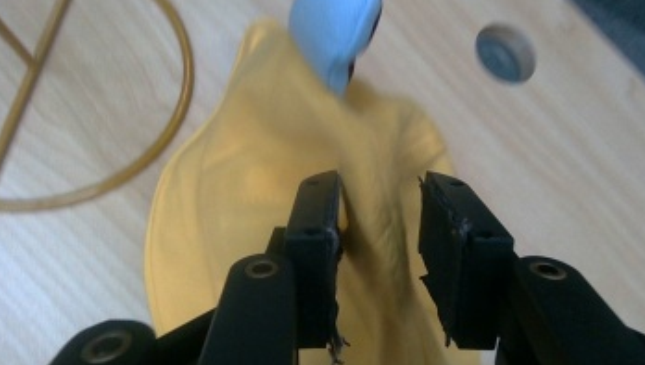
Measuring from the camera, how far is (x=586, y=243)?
0.869ft

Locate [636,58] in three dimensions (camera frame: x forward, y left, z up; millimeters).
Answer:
(1139, -923, 365)

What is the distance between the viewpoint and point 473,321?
0.250ft

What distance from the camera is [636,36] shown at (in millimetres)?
1159

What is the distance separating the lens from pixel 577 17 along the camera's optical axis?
1.028 feet

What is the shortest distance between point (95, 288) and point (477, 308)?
0.648 ft

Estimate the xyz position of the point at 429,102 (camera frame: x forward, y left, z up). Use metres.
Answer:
(0.269, -0.072, 0.054)

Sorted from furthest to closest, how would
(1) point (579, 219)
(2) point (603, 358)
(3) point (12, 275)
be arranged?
1. (1) point (579, 219)
2. (3) point (12, 275)
3. (2) point (603, 358)

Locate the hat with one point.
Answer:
(228, 210)

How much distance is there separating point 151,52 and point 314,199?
0.654ft

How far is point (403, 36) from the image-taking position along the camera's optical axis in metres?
0.28

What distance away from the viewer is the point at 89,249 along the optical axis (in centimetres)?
21.1

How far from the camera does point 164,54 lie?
0.24m

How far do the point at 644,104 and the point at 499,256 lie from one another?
0.33 metres

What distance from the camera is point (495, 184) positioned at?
263 mm

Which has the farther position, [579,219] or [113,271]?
[579,219]

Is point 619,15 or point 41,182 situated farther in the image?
point 619,15

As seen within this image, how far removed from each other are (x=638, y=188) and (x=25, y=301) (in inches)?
15.36

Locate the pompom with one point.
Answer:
(338, 8)
